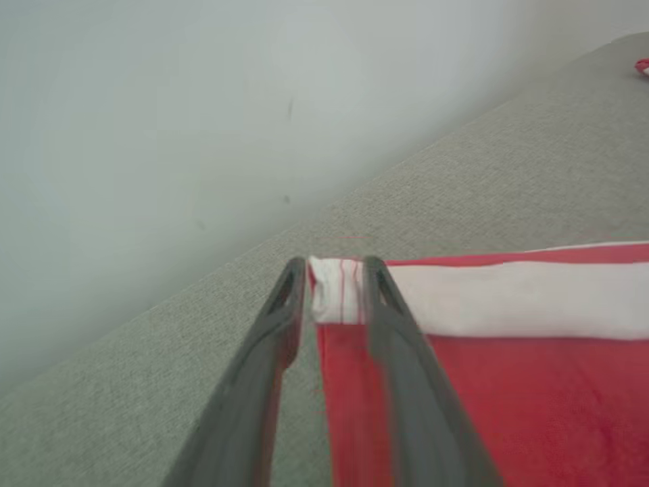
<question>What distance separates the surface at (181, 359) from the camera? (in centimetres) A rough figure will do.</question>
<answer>15</answer>
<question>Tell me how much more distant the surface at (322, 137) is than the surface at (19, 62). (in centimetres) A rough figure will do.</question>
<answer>16</answer>
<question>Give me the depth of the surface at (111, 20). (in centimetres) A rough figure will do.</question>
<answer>21</answer>
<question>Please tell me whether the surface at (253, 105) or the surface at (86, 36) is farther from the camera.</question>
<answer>surface at (253, 105)</answer>
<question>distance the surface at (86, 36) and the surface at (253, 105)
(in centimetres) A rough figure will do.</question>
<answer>12</answer>
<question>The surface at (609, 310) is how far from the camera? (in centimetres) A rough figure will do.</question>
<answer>13</answer>
